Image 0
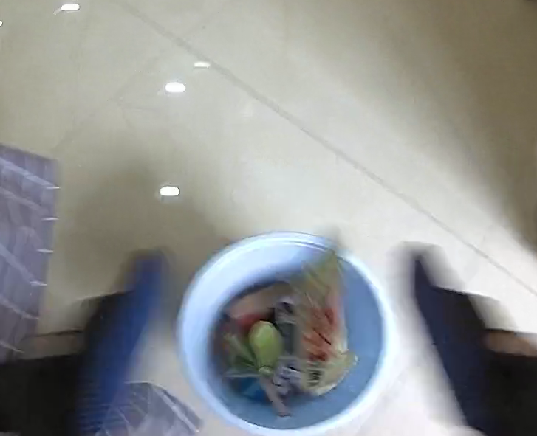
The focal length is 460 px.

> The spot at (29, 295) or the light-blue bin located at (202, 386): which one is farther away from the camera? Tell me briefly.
The light-blue bin located at (202, 386).
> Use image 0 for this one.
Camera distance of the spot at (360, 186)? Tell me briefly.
Estimated at 85.2 cm.
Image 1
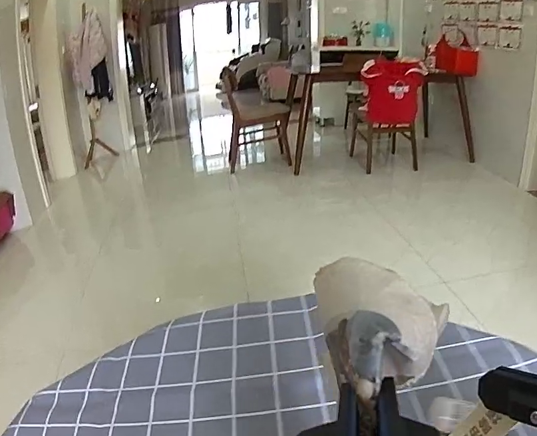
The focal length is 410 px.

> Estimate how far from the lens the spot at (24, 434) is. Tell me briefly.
27.0 cm or so.
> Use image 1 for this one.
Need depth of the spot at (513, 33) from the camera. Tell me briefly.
The depth is 225.0 cm.
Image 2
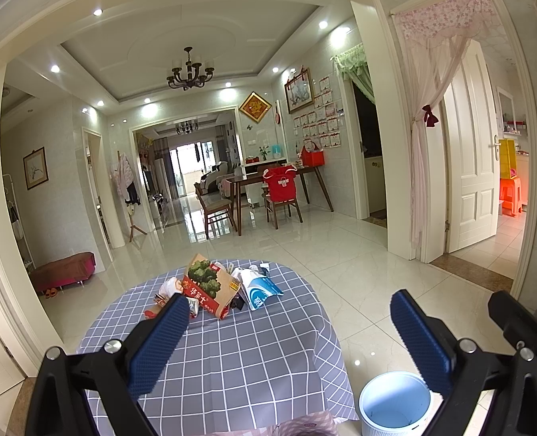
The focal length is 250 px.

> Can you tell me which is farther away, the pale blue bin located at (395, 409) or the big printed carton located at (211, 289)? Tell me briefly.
The pale blue bin is more distant.
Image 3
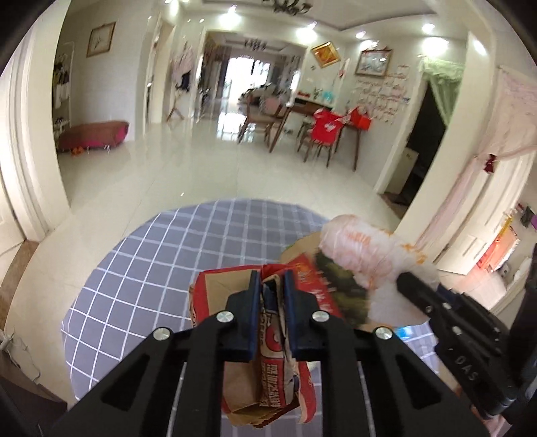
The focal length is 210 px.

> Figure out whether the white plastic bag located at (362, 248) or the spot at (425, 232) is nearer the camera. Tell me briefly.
The white plastic bag located at (362, 248) is closer.
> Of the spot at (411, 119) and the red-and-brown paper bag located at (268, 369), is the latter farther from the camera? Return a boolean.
false
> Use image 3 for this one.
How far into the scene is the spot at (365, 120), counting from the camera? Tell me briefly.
Maybe 263.2 cm.
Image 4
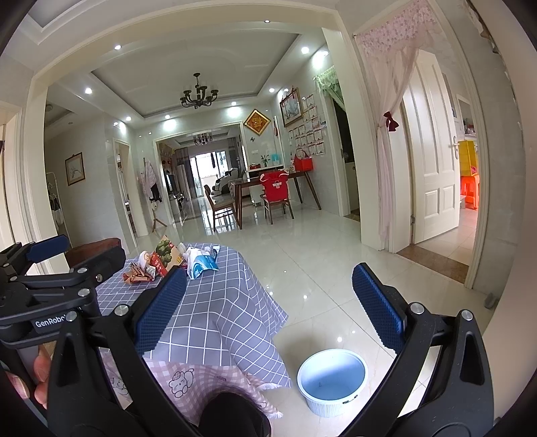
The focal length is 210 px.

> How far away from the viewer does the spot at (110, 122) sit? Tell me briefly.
The camera is 266.9 cm from the spot at (110, 122).
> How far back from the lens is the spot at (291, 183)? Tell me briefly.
About 433.7 cm.
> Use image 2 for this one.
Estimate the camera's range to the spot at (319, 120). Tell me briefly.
Estimated at 331.1 cm.
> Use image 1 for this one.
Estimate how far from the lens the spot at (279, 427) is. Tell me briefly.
Its depth is about 26.1 cm.
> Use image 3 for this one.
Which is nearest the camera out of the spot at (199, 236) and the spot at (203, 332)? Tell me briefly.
The spot at (203, 332), it seems.
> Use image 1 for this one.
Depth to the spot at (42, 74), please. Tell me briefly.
I'd say 328.2 cm.
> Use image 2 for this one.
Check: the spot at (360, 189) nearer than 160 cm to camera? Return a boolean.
false
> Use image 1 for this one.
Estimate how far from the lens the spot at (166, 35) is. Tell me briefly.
It's roughly 481.1 cm from the lens.
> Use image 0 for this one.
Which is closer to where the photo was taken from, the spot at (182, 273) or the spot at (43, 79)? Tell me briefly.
The spot at (182, 273) is nearer.
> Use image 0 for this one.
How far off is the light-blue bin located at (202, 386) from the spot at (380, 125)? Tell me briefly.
It comes to 64.2 cm.
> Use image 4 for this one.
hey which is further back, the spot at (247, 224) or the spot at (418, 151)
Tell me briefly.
That's the spot at (247, 224).
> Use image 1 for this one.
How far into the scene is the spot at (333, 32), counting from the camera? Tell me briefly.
I'd estimate 410.8 cm.
